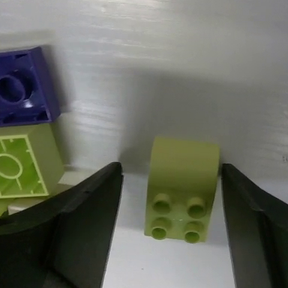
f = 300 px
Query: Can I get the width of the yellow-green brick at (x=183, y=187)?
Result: Approximately 3.0 centimeters.
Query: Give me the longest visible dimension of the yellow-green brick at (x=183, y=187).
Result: Approximately 5.0 centimeters.
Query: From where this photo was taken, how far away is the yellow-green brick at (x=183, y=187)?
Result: Approximately 13.1 centimeters.
